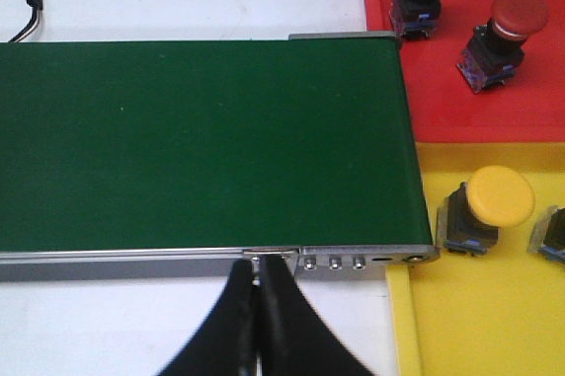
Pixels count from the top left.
Of the red plastic tray near 532,110 and the yellow button near 500,194, the one farther from the camera is the red plastic tray.
The camera is separated from the yellow tray near 484,325 by 32.1 cm.
The physical width of the yellow button near 500,194 comes out to 3.7 cm.
The vector from the yellow tray near 484,325 to the yellow button near 500,194 has a length of 9.7 cm.
